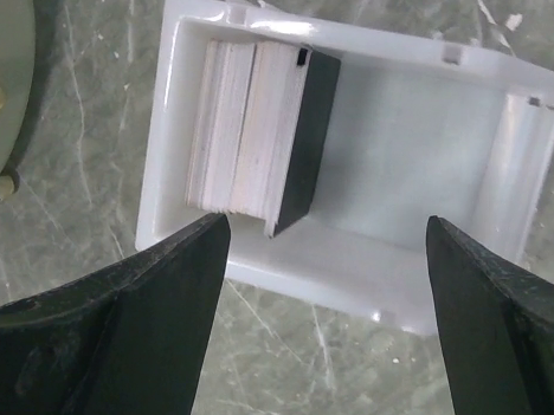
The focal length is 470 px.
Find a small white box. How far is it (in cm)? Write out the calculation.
Location: (359, 278)
Edge pixels: (316, 303), (371, 30)
Span in pixels = √((371 − 316)² + (303 − 30)²) = 278 px
Real span ≈ 11.8 cm
Depth = focal length × real span ÷ span in pixels = 470 × 11.8 ÷ 278 = 19.9 cm
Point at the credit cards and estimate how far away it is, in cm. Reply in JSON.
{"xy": [258, 142], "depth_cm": 22.2}
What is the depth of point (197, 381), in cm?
11.9
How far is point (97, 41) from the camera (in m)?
0.295
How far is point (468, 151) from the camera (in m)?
0.257
